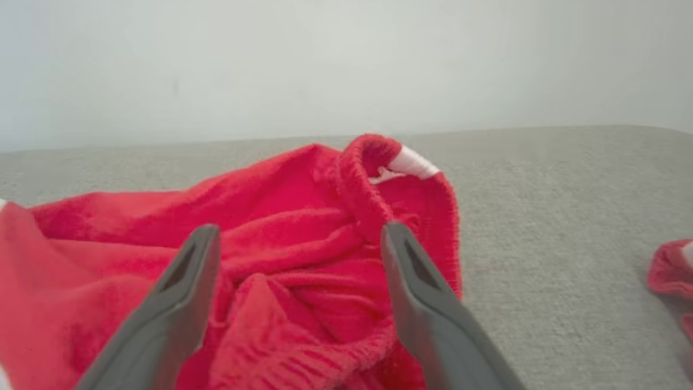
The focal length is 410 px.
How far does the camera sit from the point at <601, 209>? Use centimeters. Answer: It's 24.6cm away.
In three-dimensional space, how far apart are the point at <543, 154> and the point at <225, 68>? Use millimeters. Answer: About 309mm.
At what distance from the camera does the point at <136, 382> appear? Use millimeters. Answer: It's roughly 64mm from the lens.
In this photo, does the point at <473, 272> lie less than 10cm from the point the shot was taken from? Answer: No.
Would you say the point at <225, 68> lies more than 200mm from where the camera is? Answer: Yes.
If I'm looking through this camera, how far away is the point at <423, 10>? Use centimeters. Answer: Approximately 41.1cm.
